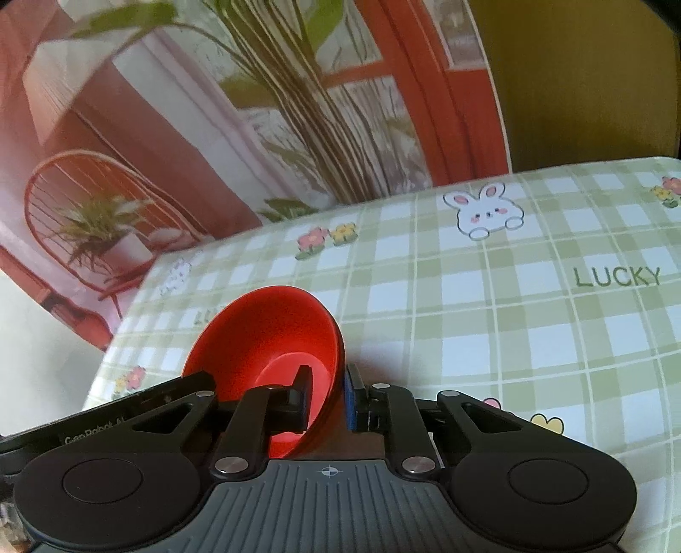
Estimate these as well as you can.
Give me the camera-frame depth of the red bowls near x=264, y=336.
About 23.3 cm

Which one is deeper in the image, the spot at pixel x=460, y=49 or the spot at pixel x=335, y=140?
The spot at pixel x=335, y=140

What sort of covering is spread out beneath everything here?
A green and white checkered cloth or sheet

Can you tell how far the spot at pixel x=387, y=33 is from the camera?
About 24.2 cm

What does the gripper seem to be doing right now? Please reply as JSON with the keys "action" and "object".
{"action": "gripping or handling", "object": "red bowl"}

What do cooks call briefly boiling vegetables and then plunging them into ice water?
Blanching

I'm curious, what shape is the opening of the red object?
Its opening is round.

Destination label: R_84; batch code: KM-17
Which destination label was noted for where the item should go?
R_84

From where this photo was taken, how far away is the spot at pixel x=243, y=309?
About 22.4 cm

